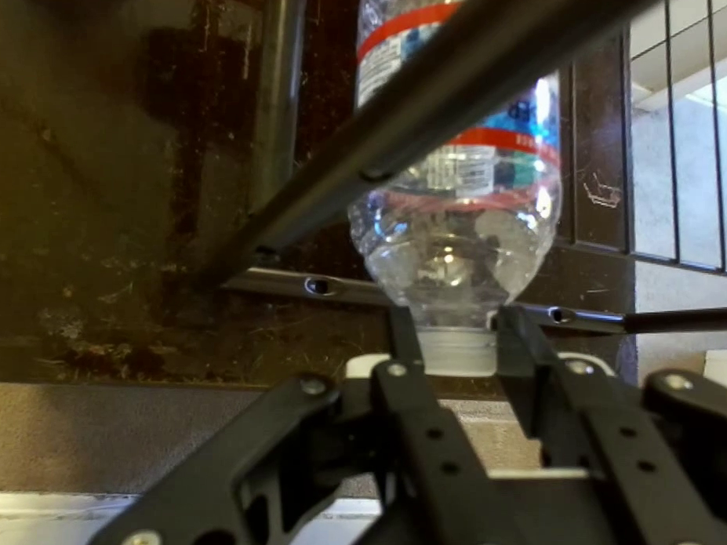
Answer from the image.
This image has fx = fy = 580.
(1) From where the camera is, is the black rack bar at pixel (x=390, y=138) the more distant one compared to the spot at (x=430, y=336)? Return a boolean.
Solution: false
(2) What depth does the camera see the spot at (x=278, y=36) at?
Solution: around 178 mm
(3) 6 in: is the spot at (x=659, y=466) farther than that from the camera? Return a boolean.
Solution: false
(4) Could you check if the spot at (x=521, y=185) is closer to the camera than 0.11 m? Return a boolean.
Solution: false
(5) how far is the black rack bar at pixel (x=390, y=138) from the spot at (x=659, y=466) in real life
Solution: around 66 mm
